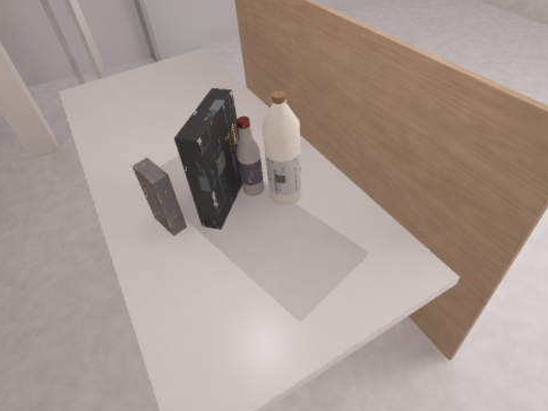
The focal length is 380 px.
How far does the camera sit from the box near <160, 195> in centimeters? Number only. 86.8
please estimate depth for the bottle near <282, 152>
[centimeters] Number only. 88.1
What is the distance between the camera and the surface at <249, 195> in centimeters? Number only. 105.0
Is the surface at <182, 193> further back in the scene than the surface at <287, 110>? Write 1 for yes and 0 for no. 1
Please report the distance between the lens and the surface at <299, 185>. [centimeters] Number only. 98.8
